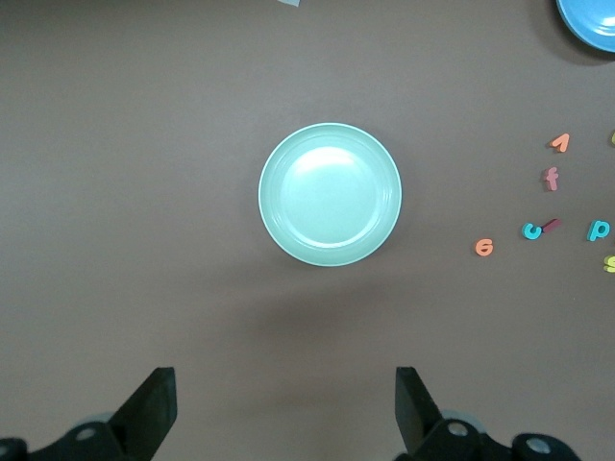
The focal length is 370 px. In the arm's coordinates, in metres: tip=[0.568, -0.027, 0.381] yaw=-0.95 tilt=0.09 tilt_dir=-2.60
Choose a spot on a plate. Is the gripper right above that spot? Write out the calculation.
Plate: pixel (330, 187)
Going straight down, the gripper lands at: (305, 232)
Error right in the picture ≈ 0.037 m
Error up in the picture ≈ 0.063 m
Picture right, in the arm's axes = (cos(yaw), sin(yaw)) = (cos(-0.95), sin(-0.95)) = (0.582, -0.813)
Picture up, in the arm's axes = (-sin(yaw), cos(yaw)) = (0.813, 0.582)
Move = error right × picture right + error up × picture up = 0.037 × (0.582, -0.813) + 0.063 × (0.813, 0.582) = (0.073, 0.007) m
Goal = tip + move = (0.568, -0.027) + (0.073, 0.007) = (0.641, -0.020) m
Length of the move = √(0.073² + 0.007²) = 0.073 m
Lined up (within 0.02 m)? 0.073 ≥ 0.02, so no
